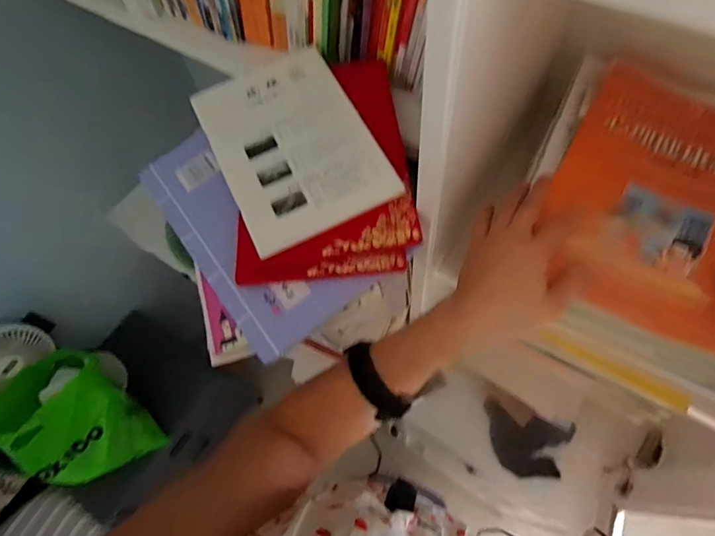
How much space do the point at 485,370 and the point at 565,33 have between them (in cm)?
55.3

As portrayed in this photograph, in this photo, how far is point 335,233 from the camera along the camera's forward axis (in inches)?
15.48

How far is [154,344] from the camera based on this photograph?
4.625 feet

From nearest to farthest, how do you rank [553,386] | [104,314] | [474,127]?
[474,127], [553,386], [104,314]

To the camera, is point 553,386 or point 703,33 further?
point 553,386

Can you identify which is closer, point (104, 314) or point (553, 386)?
point (553, 386)

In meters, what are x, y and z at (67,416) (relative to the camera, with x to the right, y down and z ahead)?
(-0.656, 0.336, 0.990)

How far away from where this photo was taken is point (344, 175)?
0.41 m

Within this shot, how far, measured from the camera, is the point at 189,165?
47.8 cm

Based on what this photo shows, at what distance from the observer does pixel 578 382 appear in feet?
2.29

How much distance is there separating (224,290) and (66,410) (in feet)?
2.68

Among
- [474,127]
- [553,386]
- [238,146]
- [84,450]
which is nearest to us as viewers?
[238,146]

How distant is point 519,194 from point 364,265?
157 millimetres

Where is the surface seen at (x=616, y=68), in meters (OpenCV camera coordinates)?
(0.263, -0.202, 0.442)

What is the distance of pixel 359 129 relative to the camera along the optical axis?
0.43 m

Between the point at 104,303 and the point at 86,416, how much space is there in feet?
1.09

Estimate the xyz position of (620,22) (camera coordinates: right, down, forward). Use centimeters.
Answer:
(27.8, -25.9, 46.0)

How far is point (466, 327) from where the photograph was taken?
0.35 metres

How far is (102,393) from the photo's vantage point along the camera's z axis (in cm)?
104.6

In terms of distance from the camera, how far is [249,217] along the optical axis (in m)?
0.40

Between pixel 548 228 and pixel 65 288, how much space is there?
1.16 metres

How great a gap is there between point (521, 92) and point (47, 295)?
1130 mm
